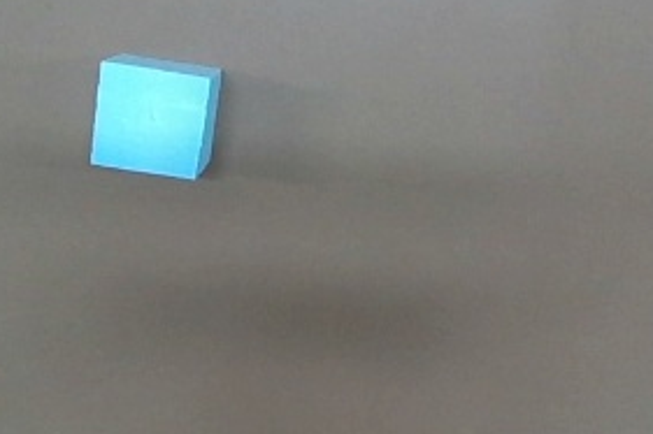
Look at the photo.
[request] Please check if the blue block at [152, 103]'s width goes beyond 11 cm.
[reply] nope
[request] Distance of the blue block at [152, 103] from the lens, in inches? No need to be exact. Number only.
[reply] 20
